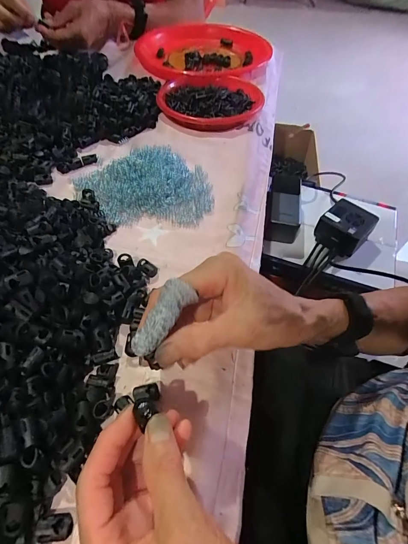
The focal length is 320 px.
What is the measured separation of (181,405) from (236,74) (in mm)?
553

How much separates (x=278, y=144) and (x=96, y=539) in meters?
1.304

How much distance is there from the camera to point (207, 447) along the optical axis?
0.779 feet

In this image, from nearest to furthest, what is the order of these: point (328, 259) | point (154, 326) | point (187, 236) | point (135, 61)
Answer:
point (154, 326), point (187, 236), point (328, 259), point (135, 61)

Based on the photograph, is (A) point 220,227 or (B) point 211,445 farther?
(A) point 220,227

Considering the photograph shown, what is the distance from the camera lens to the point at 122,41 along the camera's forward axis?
0.677 m

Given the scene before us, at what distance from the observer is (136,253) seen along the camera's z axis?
0.341 m

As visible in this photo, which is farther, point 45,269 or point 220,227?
point 220,227

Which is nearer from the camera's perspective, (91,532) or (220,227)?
(91,532)

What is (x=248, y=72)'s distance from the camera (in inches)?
23.13

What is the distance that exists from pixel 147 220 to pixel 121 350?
0.159m

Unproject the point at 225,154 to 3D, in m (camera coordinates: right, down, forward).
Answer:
(0.030, -0.161, 0.442)

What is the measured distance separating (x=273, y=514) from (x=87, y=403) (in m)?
0.269

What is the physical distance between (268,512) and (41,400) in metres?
0.291

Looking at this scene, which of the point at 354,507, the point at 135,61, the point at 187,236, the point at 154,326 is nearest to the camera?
the point at 154,326

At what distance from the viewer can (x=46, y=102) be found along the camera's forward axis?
1.587ft

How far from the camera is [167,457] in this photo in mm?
177

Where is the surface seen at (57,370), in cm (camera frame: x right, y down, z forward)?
(-10.7, 7.2, 23.6)

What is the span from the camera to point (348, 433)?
0.927 feet

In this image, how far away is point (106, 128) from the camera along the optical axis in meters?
0.456

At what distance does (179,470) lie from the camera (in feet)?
0.564

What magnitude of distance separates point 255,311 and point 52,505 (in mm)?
186

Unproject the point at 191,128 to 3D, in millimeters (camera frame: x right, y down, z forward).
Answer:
(-19, -214, 480)
